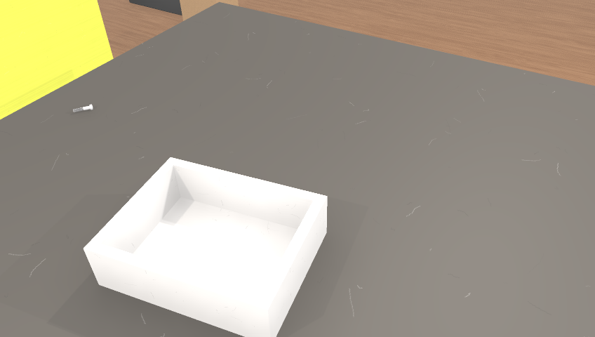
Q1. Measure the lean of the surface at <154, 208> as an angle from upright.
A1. 0 degrees

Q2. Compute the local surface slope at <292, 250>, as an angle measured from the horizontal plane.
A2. 1 degree

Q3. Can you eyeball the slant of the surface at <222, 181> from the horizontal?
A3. 89 degrees

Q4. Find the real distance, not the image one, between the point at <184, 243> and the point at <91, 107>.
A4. 19.3 centimeters

